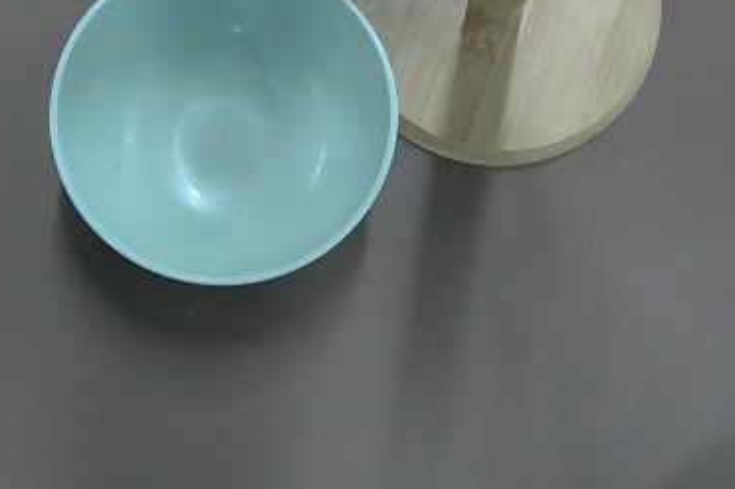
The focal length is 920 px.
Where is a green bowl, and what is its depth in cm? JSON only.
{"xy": [222, 97], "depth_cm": 40.2}
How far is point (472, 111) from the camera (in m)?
0.406
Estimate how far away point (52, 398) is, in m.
0.394
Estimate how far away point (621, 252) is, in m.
0.411
